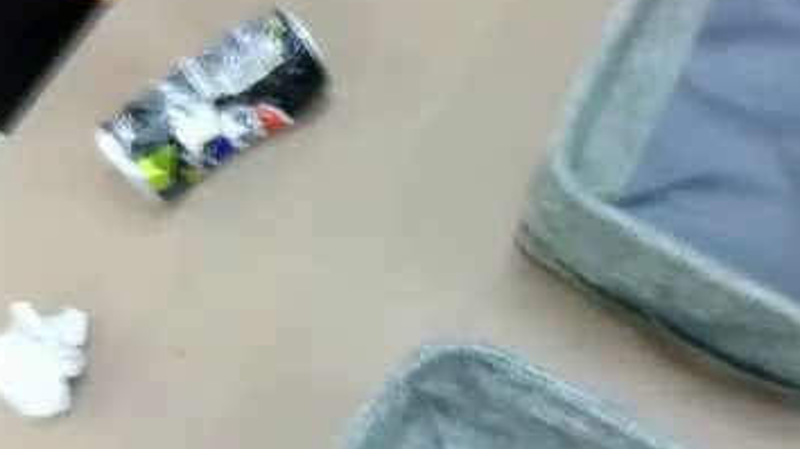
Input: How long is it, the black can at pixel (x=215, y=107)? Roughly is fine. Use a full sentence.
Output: In the real world, the longest dimension of the black can at pixel (x=215, y=107) is about 113 millimeters.
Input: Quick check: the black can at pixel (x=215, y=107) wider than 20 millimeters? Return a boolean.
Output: true
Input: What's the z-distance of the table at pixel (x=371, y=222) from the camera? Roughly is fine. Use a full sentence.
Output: In camera coordinates, the table at pixel (x=371, y=222) has a depth of 399 millimeters.
